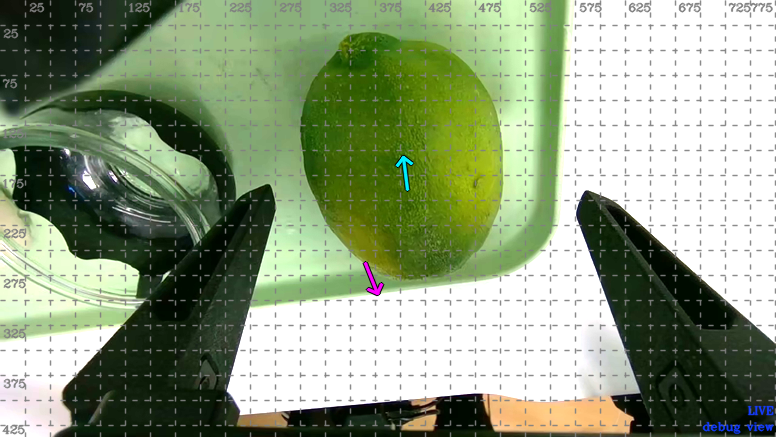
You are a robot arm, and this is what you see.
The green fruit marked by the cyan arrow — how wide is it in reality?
2.3 inches.
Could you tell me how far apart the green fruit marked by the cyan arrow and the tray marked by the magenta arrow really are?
4.8 inches.
